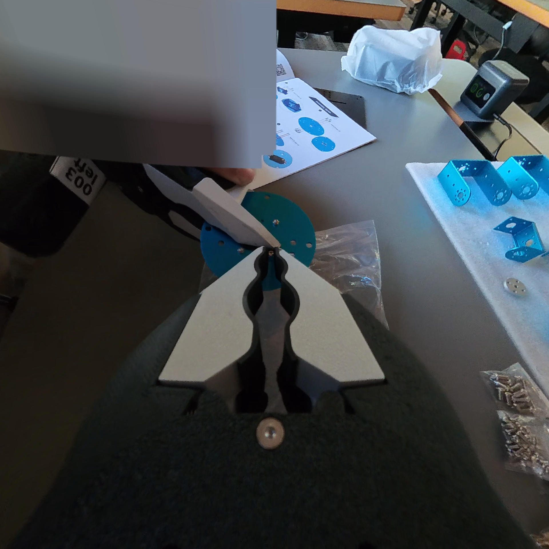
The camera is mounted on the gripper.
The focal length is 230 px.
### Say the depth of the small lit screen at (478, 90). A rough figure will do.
416 mm.

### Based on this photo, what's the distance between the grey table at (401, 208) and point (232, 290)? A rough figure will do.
278 mm.

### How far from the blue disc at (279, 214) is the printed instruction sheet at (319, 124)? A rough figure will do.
283 mm.

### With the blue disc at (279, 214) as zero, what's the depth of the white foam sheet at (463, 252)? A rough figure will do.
92 mm.

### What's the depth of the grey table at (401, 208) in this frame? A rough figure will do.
292 mm.

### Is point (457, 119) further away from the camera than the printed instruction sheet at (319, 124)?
Yes.

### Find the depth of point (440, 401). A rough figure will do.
59 mm.

